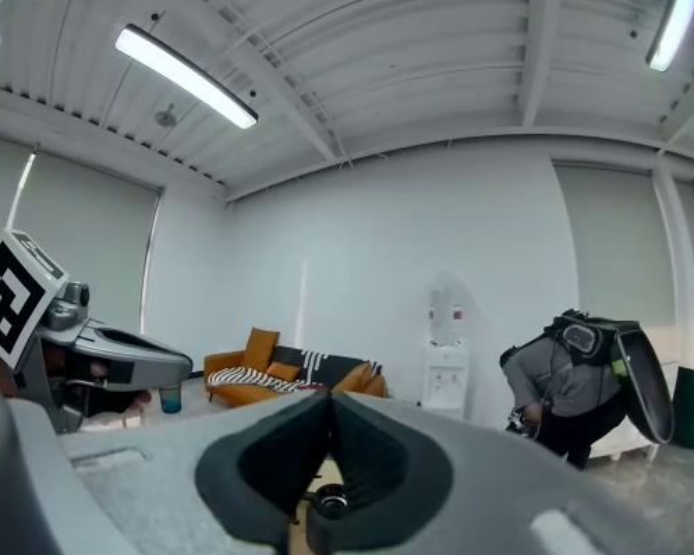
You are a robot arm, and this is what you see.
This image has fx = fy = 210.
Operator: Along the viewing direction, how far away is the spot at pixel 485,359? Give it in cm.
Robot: 150.4 cm.
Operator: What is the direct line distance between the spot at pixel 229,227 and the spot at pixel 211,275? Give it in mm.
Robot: 832 mm.
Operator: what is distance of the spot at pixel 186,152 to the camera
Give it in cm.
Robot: 204.8 cm.
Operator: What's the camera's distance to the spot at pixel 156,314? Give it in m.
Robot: 2.066 m.
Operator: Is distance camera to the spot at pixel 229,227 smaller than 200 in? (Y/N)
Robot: Y.
